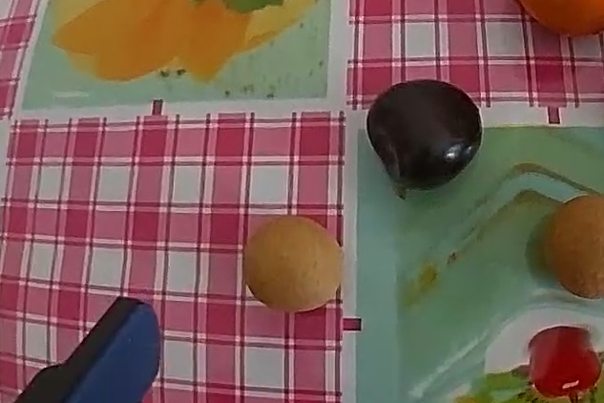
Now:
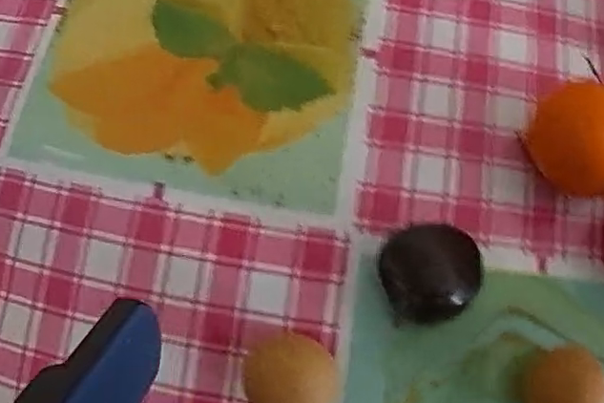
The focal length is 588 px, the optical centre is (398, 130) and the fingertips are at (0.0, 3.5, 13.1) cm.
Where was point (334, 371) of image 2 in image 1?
[342, 253]
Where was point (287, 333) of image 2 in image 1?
[292, 221]
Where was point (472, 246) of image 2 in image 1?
[467, 102]
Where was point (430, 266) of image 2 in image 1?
[416, 122]
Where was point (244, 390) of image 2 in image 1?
[256, 286]
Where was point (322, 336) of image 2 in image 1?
[327, 219]
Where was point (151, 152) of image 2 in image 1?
[147, 73]
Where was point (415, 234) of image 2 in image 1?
[397, 92]
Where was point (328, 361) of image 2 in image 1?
[335, 244]
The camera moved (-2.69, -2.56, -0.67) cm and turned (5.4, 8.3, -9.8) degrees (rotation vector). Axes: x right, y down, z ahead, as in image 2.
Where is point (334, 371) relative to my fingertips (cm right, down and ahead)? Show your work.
Match in image 1: (342, 253)
Lens distortion: large, but it mostly cancels out here
Corrected for the turn = (342, 253) rotated by (-5.4, -8.3, 9.8) degrees = (226, 297)
Disparity in x = 226 − 334 = -108 px
Pixels from centre = 226 − 398 = -172 px
Depth = (focal length × move right − pixels from centre × move ahead) / disparity = (588 × (-2.69) − (-172) × (-0.67)) / (-108) = (-1581.72 − 115.24) / (-108) = -1696.96 / (-108) = 15.7 cm
Right of the camera ≈ -1.8 cm
Down from the camera ≈ 6.8 cm
From the fingertips = (right, down, depth) − fingertips = (-1.8, 6.8, 15.7) − (0.0, 3.5, 13.1) = (-1.8, 3.3, 2.6) cm
Would closing now pinch that exact spot? no
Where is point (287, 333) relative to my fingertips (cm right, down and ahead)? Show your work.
Match in image 1: (292, 221)
Lens distortion: large, but it mostly cancels out here
Corrected for the turn = (292, 221) rotated by (-5.4, -8.3, 9.8) degrees = (179, 255)
Disparity in x = 179 − 287 = -108 px
Pixels from centre = 179 − 398 = -219 px
Depth = (focal length × move right − pixels from centre × move ahead) / disparity = (588 × (-2.69) − (-219) × (-0.67)) / (-108) = (-1581.72 − 146.73) / (-108) = -1728.45 / (-108) = 16.0 cm
Right of the camera ≈ -3.2 cm
Down from the camera ≈ 5.8 cm
From the fingertips = (right, down, depth) − fingertips = (-3.2, 5.8, 16.0) − (0.0, 3.5, 13.1) = (-3.2, 2.3, 2.9) cm
Would closing now pinch that exact spot? no
